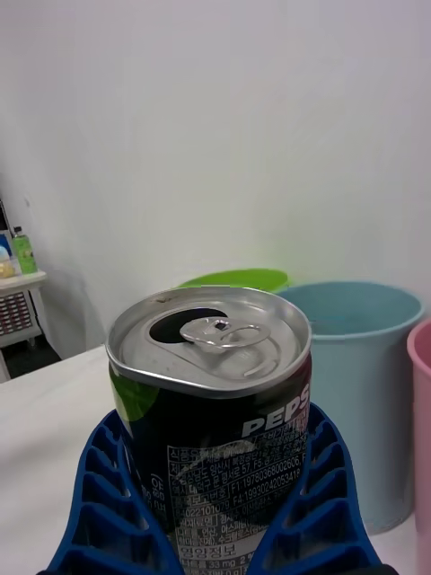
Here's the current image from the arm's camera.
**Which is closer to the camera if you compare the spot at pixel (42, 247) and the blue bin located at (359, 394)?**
blue bin located at (359, 394)

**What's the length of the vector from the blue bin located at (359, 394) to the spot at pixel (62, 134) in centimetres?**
129.8

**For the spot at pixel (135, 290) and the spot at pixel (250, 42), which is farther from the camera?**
spot at pixel (135, 290)

